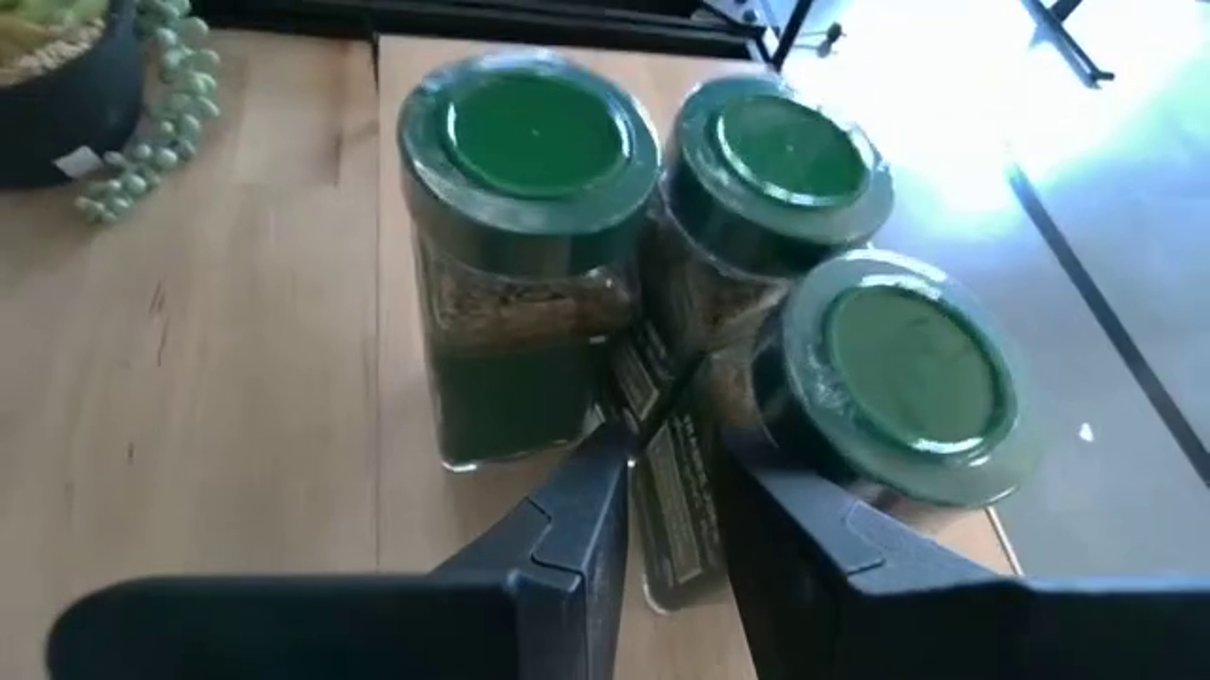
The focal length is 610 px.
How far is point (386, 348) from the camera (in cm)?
19.5
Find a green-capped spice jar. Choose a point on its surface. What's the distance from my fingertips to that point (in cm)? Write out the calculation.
Where the fingertips would meet: at (675, 444), depth ≈ 10.9 cm
Green-capped spice jar: at (526, 140), depth ≈ 10.3 cm
Forward = object depth - fingertip depth = 10.3 - 10.9 = -0.6 cm
Right of the fingertips ≈ -2.6 cm
Down from the fingertips ≈ -5.2 cm
Total distance = √(forward² + right² + down²) = √((-0.6)² + (-2.6)² + (-5.2)²) = 5.8 cm
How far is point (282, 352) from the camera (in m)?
0.23
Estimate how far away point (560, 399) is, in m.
0.15
